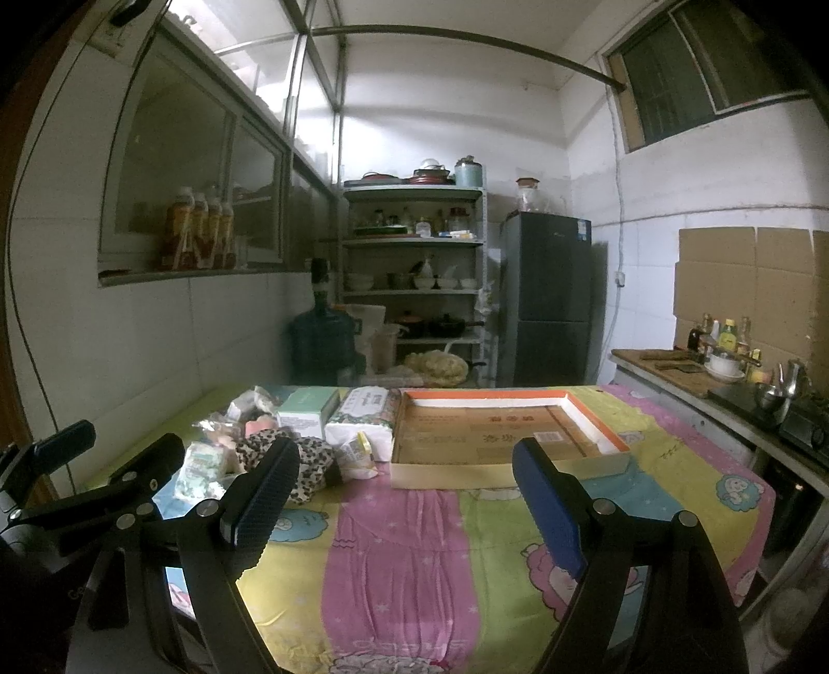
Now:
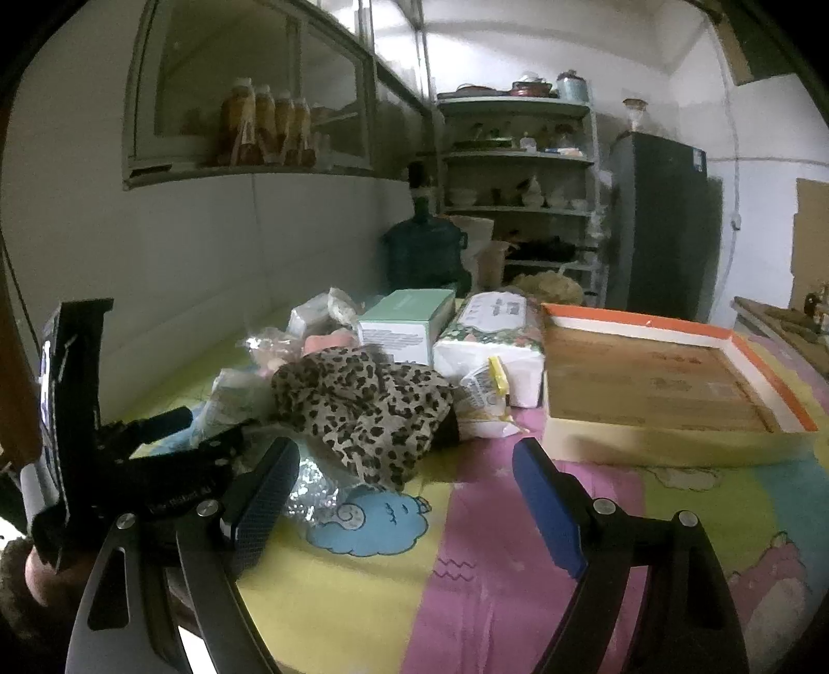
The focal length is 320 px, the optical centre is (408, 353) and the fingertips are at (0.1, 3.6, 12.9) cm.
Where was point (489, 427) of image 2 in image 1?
[359, 472]
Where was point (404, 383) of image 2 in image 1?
[307, 448]
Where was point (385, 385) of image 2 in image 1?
[296, 449]
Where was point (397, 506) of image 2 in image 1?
[309, 517]
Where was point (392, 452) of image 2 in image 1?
[303, 481]
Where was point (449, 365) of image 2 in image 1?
[334, 438]
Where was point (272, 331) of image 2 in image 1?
[217, 416]
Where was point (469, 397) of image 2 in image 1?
[345, 455]
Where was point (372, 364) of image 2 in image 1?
[289, 438]
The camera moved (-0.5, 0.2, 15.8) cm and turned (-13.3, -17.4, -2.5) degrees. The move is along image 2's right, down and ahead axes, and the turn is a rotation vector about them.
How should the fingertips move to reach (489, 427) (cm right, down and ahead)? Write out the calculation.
In image 1: (359, 472)
Lens distortion: too large to triangulate
Estimated depth ≈ 20.4 cm
Right of the camera ≈ 5.4 cm
Down from the camera ≈ 5.0 cm
Offset = (right, down, depth) − fingertips = (5.4, 5.0, 20.4) − (0.1, 3.6, 12.9) = (5.3, 1.4, 7.5) cm
Is that point where the fingertips would close? no
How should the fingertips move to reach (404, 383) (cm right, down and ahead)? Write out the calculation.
In image 1: (307, 448)
Lens distortion: too large to triangulate
Estimated depth ≈ 18.7 cm
Right of the camera = (x − centre x) × depth ÷ focal length = (404 − 408) × 18.7 ÷ 320 = -0.2 cm
Down from the camera = (y − centre y) × depth ÷ focal length = (383 − 353) × 18.7 ÷ 320 = 1.8 cm
Offset = (right, down, depth) − fingertips = (-0.2, 1.8, 18.7) − (0.1, 3.6, 12.9) = (-0.3, -1.8, 5.8) cm
Is that point where the fingertips would close? no
